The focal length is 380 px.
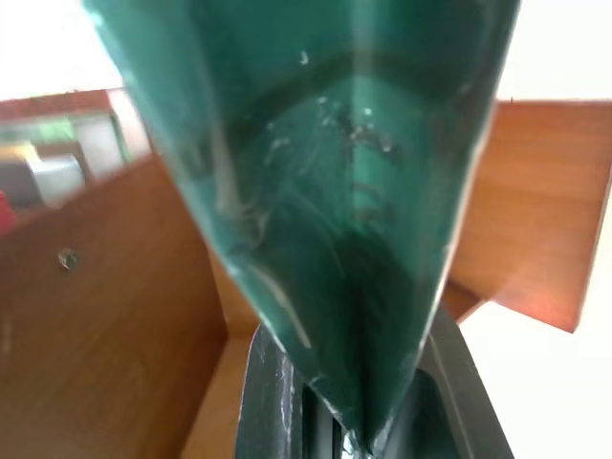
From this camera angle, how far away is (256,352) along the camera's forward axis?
69mm

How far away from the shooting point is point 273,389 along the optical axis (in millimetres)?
63

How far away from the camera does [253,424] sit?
5.9cm

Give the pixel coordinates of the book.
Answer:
[335,191]
